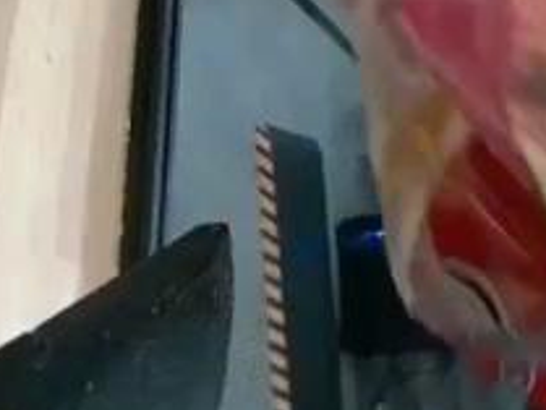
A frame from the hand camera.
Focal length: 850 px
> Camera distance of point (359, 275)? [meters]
2.795 m.
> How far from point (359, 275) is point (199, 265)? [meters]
2.727 m.
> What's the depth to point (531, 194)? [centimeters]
10.3 cm.
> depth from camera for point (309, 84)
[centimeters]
276.3 cm.
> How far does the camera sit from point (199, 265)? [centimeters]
9.3 cm.
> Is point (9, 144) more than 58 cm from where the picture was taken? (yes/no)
No.
